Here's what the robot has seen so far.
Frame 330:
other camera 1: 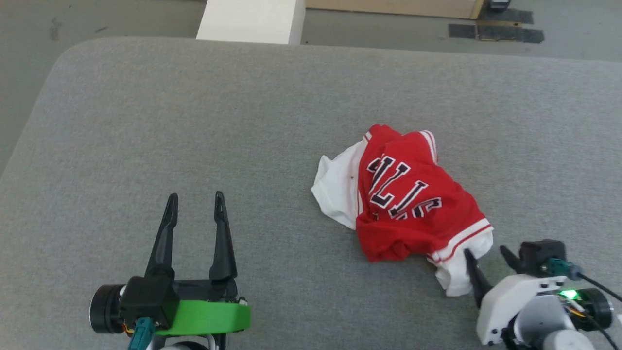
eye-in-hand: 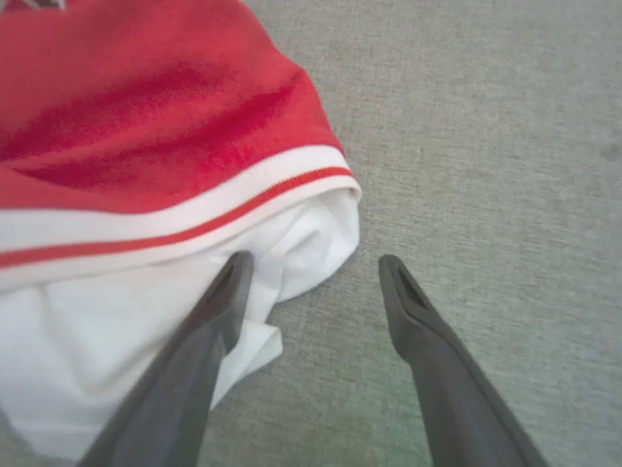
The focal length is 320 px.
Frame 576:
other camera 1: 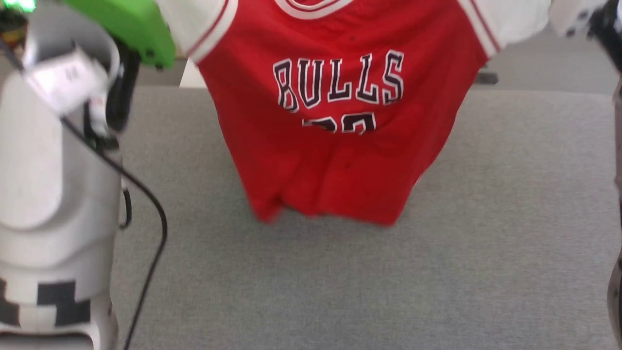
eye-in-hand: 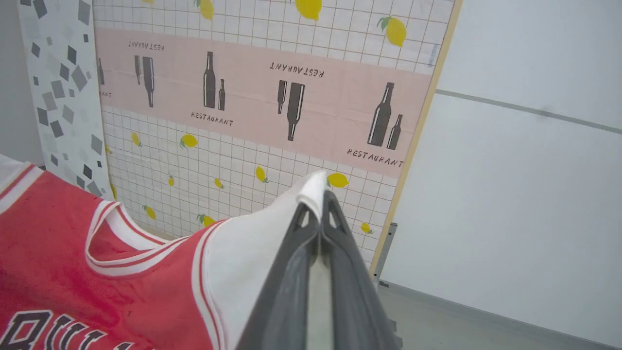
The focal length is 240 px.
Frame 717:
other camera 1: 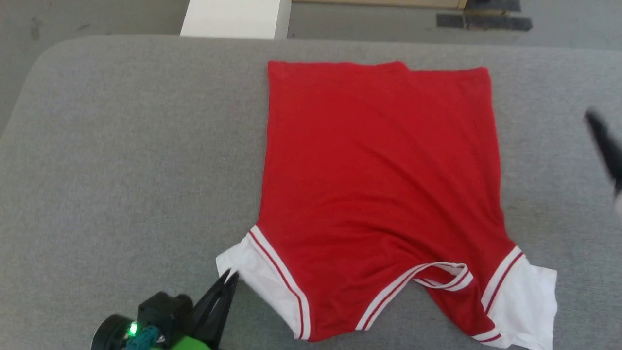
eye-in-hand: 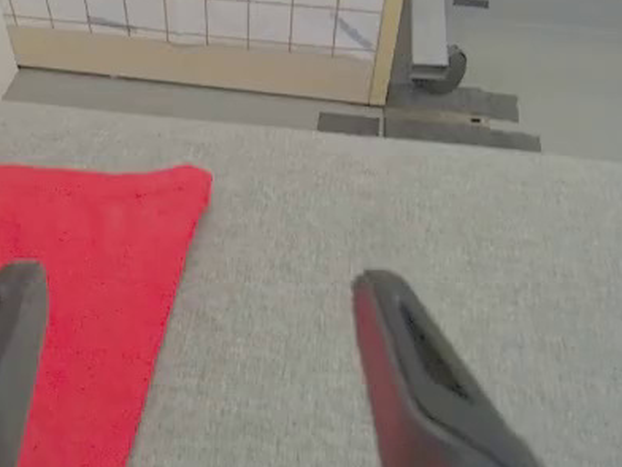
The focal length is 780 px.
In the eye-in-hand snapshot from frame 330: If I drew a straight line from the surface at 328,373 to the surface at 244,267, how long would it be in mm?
Approximately 48 millimeters.
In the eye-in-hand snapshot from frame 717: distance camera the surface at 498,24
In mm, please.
Approximately 1069 millimeters.
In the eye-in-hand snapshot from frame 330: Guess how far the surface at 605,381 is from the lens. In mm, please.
Looks like 103 millimeters.
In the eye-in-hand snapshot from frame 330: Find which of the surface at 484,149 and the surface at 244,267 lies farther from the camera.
The surface at 484,149 is deeper.
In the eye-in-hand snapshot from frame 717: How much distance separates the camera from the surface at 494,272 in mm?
I'd say 343 millimeters.
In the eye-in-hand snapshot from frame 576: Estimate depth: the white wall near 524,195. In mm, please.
810 millimeters from the camera.
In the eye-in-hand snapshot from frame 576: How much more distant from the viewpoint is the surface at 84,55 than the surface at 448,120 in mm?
126 millimeters.
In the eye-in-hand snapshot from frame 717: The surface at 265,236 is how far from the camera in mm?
The camera is 346 millimeters from the surface at 265,236.
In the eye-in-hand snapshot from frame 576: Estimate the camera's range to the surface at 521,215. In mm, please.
Depth: 834 millimeters.
